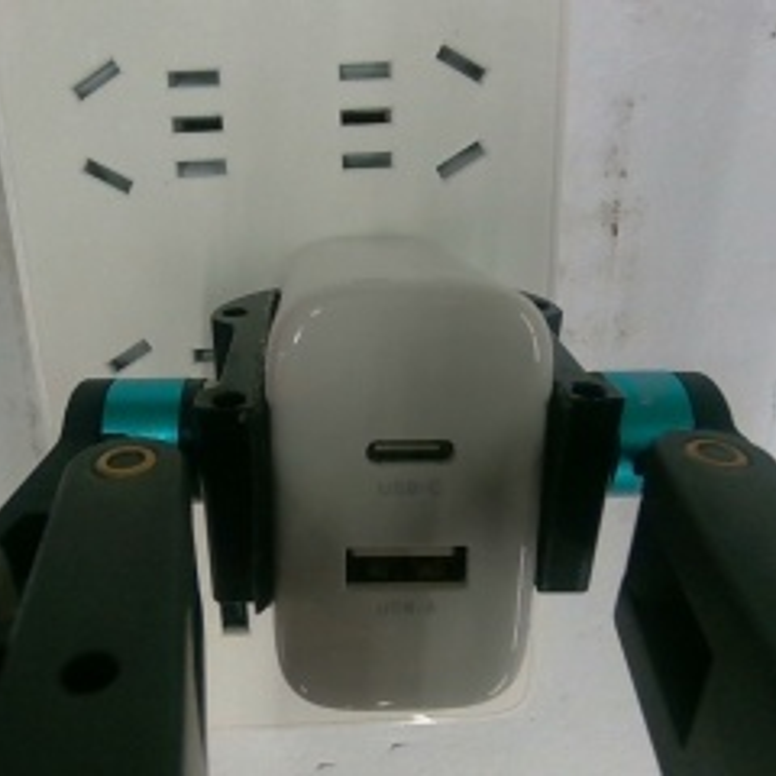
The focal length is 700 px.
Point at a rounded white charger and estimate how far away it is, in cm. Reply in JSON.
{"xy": [405, 499], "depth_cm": 8.8}
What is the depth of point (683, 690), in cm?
6.7
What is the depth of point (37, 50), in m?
0.10
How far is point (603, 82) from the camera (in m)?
0.13
